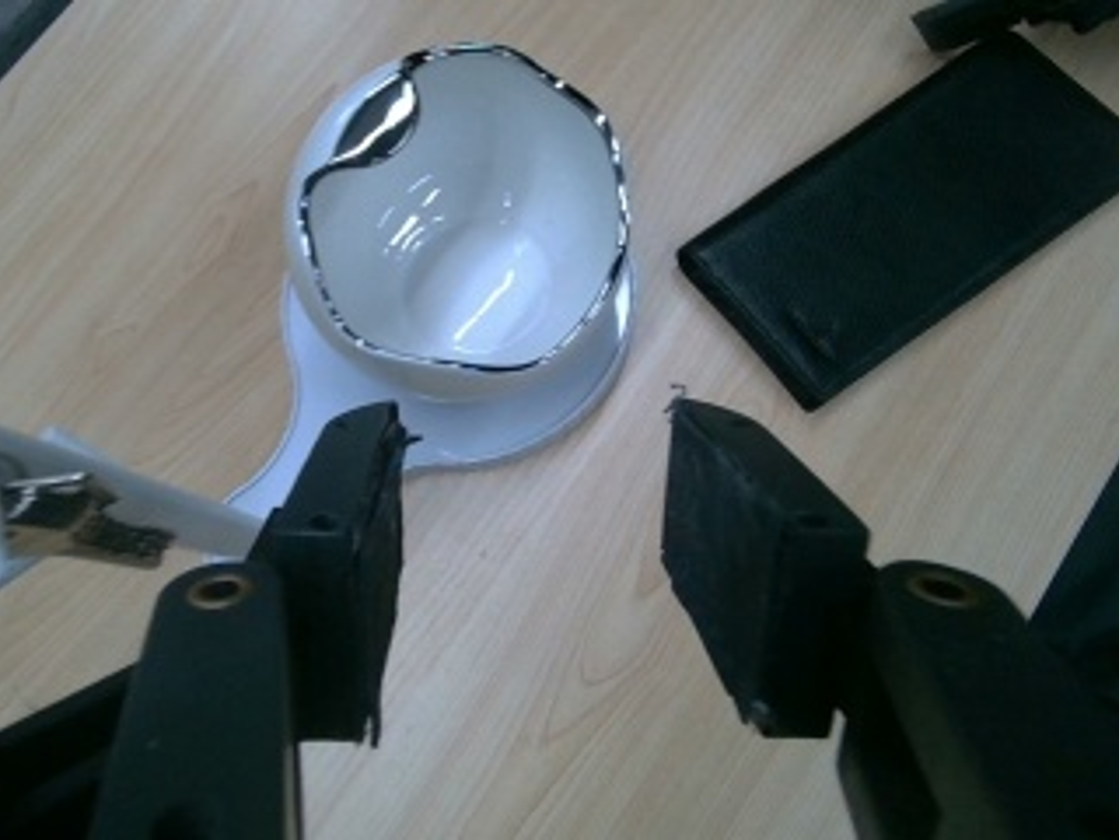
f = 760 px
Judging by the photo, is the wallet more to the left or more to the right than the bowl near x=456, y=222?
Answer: Right.
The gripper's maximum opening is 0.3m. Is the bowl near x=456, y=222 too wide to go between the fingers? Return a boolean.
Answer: False
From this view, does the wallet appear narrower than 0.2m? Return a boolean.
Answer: True
